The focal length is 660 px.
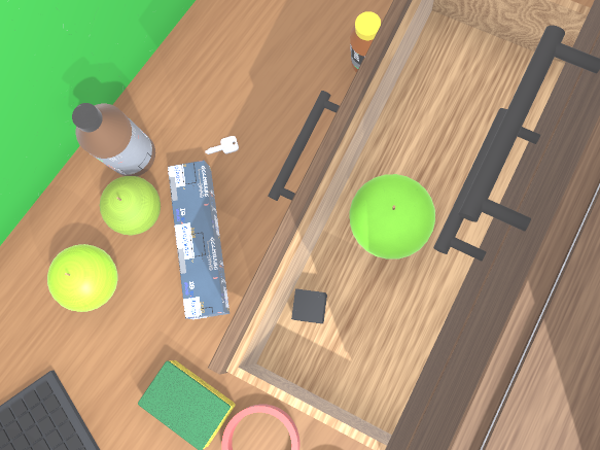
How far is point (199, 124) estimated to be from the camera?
2.903 ft

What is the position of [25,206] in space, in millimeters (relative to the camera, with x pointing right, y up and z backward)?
(-363, 25, -874)

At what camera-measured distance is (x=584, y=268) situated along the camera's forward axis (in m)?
0.282

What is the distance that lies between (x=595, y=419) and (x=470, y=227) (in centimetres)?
42.4

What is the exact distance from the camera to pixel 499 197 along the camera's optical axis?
27.03 inches

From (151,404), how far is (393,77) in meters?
0.469

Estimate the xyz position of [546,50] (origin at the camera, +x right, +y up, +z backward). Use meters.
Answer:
(0.136, 0.096, -0.366)

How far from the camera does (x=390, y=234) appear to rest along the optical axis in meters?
0.618

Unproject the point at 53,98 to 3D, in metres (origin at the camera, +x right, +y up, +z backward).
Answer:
(-0.292, 0.150, -0.783)

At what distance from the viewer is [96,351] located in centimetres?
84.5

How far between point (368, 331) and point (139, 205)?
0.324m

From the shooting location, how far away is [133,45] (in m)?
0.857

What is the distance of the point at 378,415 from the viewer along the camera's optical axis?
660mm

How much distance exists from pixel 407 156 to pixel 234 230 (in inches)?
10.32

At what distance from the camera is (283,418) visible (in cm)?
78.5

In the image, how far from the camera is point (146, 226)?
82.5cm
